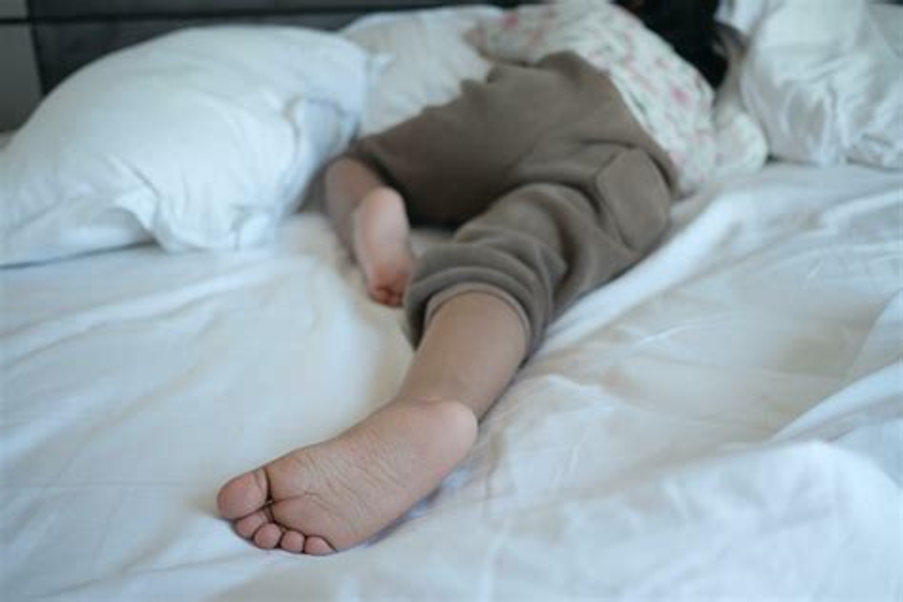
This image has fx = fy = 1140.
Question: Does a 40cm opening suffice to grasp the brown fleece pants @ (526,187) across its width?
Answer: Yes.

